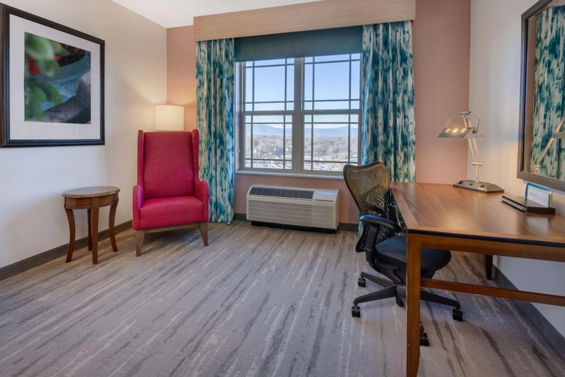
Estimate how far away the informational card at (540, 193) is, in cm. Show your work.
Edge pixels: (525, 189), (552, 199)
Actual span ≈ 16.1 cm
Span in the image = √((552 - 525)² + (199 - 189)²) = 29 px
Focal length ≈ 320 px
Depth = focal length · actual span / span in the image = 320 · 16.1 / 29 = 177.7 cm
